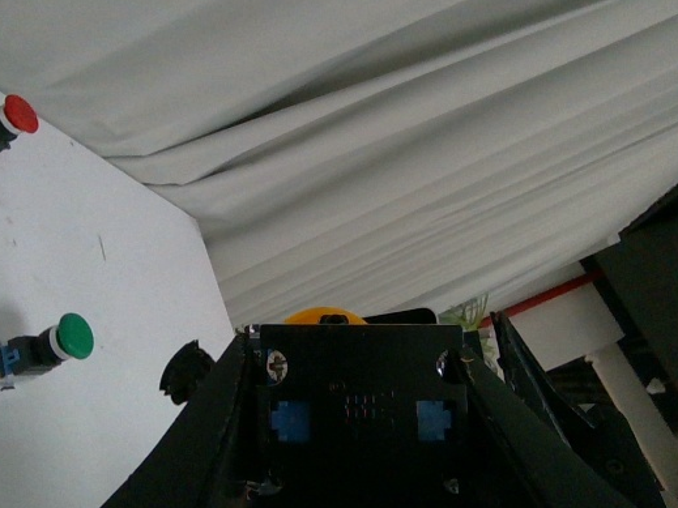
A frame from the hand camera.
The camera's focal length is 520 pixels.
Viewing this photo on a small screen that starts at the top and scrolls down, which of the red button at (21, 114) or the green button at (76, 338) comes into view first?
The red button.
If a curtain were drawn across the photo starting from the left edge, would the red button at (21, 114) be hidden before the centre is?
Yes.
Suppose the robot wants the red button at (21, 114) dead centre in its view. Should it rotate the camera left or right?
Left.
